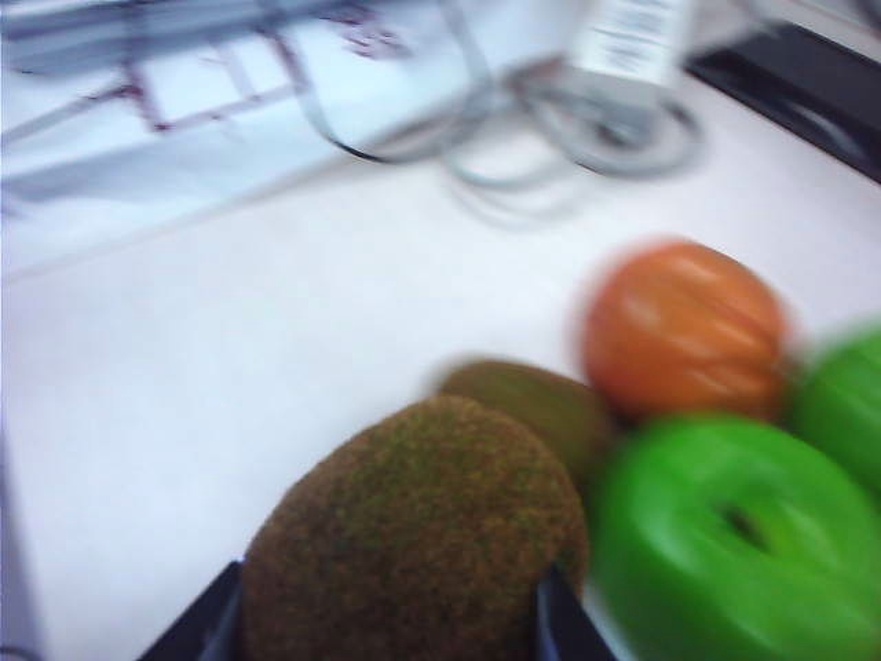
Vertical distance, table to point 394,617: 138 mm
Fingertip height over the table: 133 mm
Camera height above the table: 231 mm
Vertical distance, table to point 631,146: 0 mm
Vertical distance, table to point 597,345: 51 mm
